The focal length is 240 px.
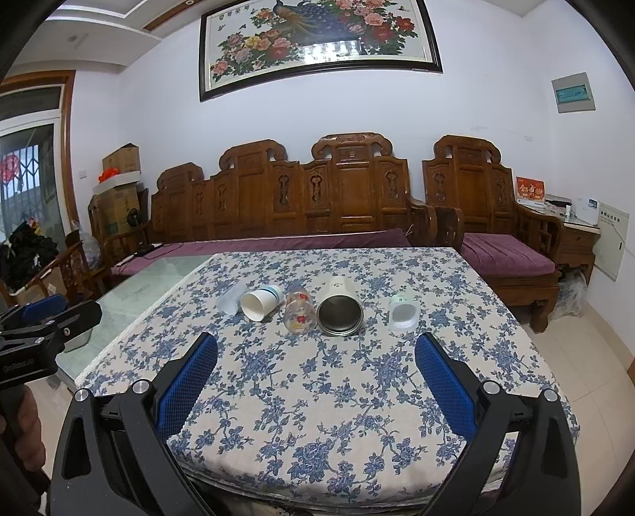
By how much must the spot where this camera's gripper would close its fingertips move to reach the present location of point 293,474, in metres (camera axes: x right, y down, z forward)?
(-0.028, 0.215, 0.089)

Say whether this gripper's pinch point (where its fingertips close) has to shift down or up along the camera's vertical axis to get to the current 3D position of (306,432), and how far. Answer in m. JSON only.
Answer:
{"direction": "down", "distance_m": 0.187}

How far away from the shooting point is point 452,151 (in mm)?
1297

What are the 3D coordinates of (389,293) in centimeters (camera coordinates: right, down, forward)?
(18.7, 6.6, 60.1)

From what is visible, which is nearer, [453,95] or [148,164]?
[453,95]

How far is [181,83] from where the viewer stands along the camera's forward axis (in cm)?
142.3

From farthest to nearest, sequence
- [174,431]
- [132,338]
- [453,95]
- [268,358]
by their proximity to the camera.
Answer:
[453,95], [132,338], [268,358], [174,431]

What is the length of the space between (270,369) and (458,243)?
0.912 m

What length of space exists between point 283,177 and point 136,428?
1.666 m

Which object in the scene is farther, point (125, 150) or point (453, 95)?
point (125, 150)

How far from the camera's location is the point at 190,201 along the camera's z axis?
5.690 feet

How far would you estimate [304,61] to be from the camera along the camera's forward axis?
1.257 metres

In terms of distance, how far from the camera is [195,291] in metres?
0.695

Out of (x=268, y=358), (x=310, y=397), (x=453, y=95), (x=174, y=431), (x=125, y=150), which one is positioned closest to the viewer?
(x=174, y=431)

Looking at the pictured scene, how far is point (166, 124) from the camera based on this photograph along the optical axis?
1587 mm

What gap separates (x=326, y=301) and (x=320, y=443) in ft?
0.855

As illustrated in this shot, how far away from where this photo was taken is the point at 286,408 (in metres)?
0.319

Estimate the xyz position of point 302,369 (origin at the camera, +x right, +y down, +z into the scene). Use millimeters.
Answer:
(-23, 175, 396)

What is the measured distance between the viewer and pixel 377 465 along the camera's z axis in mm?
220

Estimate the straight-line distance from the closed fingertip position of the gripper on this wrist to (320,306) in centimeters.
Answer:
32.7

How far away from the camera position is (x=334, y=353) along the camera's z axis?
0.425 m

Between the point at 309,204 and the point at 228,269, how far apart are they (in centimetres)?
87.4

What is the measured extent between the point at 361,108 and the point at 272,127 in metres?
0.628

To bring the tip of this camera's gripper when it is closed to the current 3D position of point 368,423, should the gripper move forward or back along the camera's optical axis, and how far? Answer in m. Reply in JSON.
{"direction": "forward", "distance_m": 0.153}

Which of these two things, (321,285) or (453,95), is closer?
(321,285)

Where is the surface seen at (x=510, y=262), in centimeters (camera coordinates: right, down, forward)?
(89.6, -2.4, 86.5)

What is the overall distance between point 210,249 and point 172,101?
146.4cm
